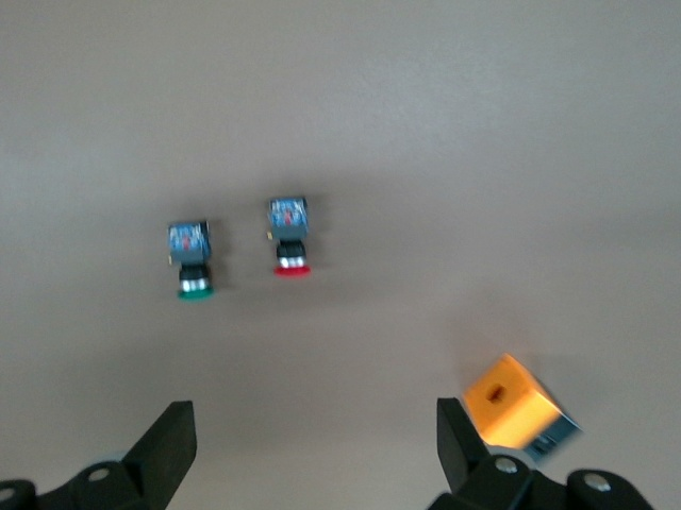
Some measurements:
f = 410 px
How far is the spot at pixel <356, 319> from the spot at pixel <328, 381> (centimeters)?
roughly 8 centimeters
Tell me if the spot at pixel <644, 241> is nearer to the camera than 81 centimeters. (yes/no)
yes
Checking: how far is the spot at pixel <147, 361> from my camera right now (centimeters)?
46 centimeters.
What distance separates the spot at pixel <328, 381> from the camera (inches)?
18 inches, roughly.
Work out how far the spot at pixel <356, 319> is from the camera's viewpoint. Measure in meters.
Roughly 0.44 meters.
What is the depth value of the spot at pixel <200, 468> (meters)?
Around 0.50 meters.
